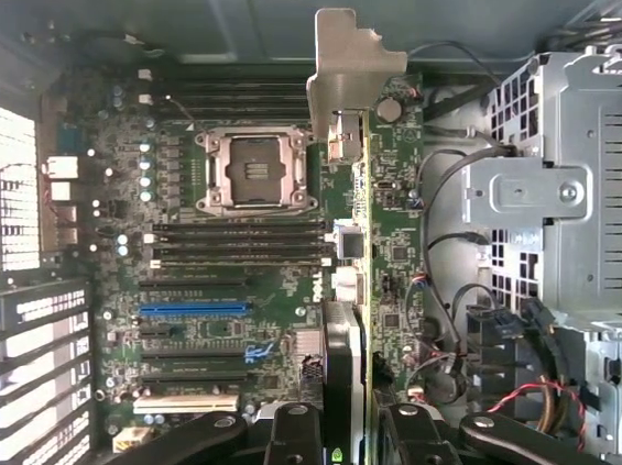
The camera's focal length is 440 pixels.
Question: Estimate depth: the motherboard at column 220, row 223. Reply in plain English.
Answer: Looks like 37 cm.

Question: In this image, is the CPU socket narrower than 5 cm?
Answer: Nope.

